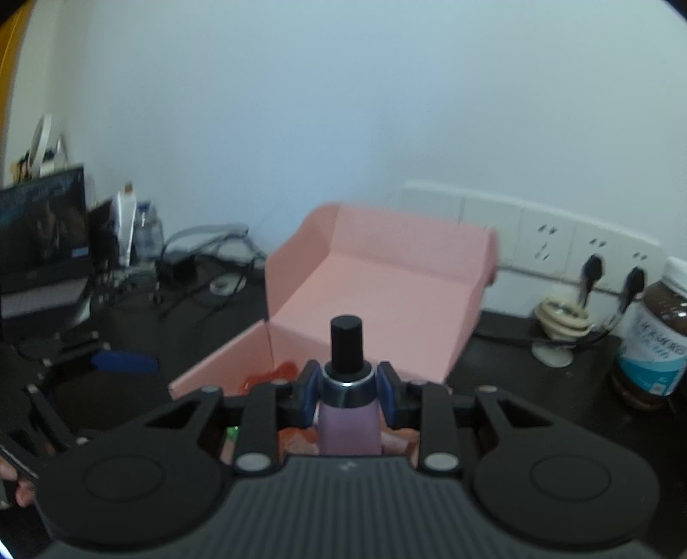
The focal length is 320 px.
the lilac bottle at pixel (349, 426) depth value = 124 millimetres.
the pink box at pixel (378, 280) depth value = 301 millimetres.
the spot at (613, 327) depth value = 339 millimetres.
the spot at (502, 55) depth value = 294 millimetres.
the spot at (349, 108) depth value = 402 millimetres.
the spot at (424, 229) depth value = 297 millimetres.
